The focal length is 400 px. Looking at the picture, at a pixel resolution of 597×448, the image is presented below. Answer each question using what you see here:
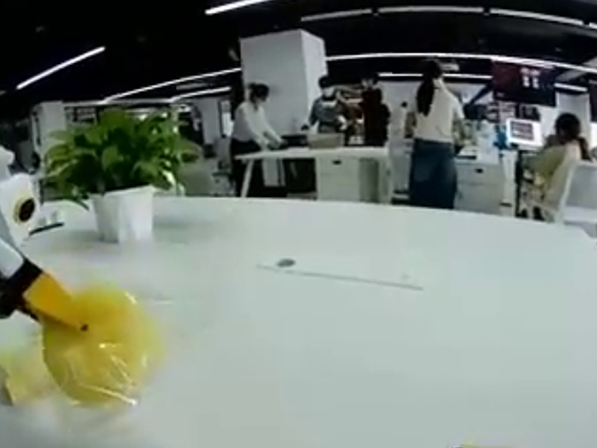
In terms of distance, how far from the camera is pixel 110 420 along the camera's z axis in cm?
29.2

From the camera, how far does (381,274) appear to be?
662 millimetres

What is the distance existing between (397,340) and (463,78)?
6650 mm

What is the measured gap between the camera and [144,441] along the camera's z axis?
10.68 inches

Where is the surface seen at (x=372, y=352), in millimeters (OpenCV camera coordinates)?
(85, 137, 420)

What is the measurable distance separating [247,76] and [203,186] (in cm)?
188.4

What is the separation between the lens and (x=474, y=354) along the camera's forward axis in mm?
408

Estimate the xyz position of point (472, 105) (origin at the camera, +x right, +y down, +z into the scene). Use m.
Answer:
(2.917, -1.987, 5.957)

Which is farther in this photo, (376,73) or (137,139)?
(376,73)

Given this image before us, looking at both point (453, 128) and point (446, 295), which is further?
point (453, 128)

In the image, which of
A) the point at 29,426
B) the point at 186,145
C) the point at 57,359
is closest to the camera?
the point at 57,359

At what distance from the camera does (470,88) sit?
5.919 meters

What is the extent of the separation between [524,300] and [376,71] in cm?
628.4

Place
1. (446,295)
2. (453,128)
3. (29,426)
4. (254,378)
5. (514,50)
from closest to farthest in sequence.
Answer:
(29,426), (254,378), (446,295), (453,128), (514,50)

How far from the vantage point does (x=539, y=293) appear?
569 millimetres

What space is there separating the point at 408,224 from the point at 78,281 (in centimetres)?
78.8

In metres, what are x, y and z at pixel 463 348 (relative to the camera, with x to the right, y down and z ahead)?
(0.196, 0.133, 0.419)

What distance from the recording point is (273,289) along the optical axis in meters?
0.605

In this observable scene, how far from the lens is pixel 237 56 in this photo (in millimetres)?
5654

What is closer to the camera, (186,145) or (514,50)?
(186,145)

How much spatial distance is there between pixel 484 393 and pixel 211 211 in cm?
105.8

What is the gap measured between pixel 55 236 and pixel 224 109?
5149 mm

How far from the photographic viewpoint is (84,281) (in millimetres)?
645
